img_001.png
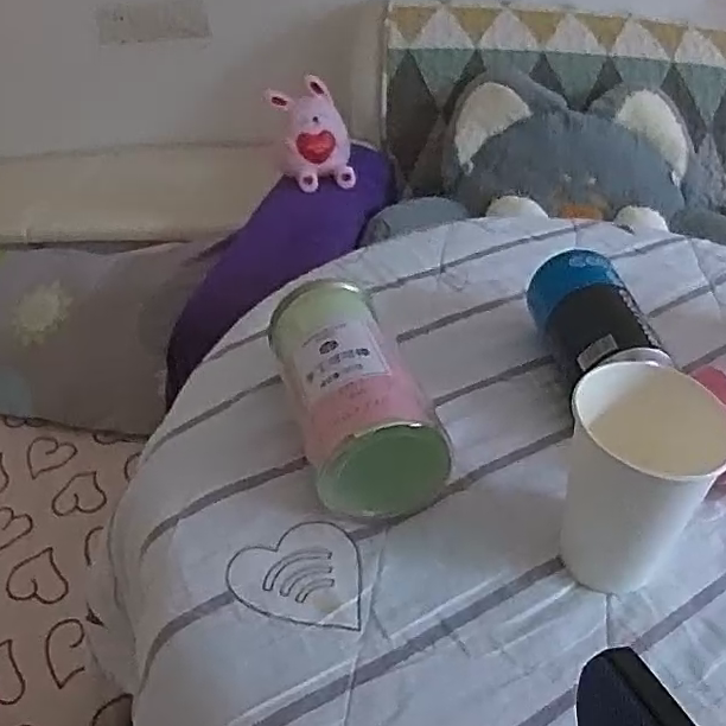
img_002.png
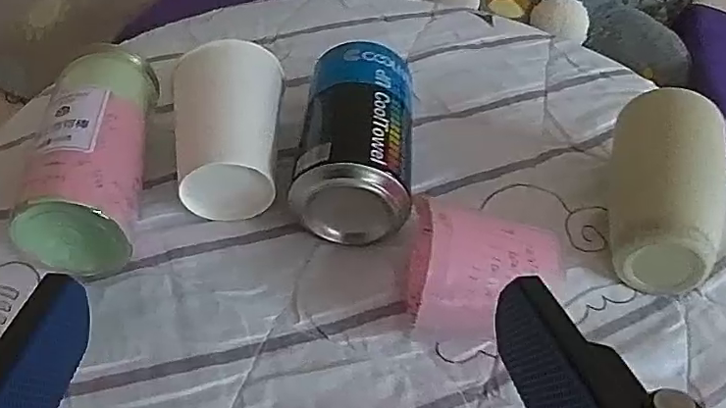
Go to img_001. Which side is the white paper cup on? Right
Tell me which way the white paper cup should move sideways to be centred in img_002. Right
